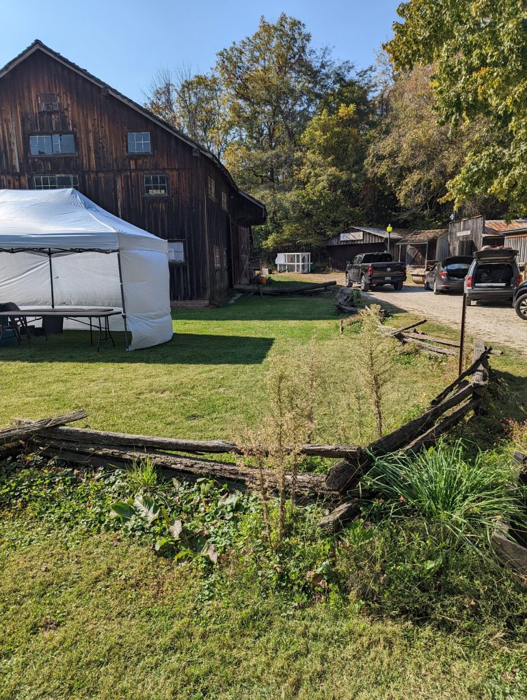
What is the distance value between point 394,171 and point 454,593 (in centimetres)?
3828

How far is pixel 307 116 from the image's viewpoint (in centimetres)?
4622

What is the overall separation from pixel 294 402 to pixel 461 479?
4.56 ft

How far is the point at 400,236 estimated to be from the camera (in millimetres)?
36719

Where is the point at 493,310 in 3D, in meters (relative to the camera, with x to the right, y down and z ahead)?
(7.75, -1.33, 14.17)

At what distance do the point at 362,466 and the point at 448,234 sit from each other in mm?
32877

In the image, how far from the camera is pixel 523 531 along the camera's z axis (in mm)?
2766

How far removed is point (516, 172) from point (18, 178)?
17838mm

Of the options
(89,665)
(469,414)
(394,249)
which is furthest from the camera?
(394,249)

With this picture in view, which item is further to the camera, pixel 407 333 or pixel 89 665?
pixel 407 333

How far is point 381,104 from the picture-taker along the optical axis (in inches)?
1929

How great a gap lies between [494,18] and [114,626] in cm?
1347

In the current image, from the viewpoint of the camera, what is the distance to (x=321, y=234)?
42594 millimetres

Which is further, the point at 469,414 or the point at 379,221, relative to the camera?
the point at 379,221

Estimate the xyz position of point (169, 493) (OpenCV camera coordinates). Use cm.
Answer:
(-81, 124, 361)

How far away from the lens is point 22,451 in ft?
13.8

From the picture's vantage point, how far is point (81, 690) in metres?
2.10

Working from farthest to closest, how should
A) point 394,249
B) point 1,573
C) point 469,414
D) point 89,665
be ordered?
point 394,249 > point 469,414 > point 1,573 > point 89,665

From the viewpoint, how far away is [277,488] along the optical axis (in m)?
3.48

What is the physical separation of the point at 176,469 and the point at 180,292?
14.9 meters

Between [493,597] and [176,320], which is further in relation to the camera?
[176,320]

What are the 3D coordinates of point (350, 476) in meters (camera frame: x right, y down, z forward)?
(0.66, 0.97, 3.22)

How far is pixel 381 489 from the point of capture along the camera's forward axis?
3.27m
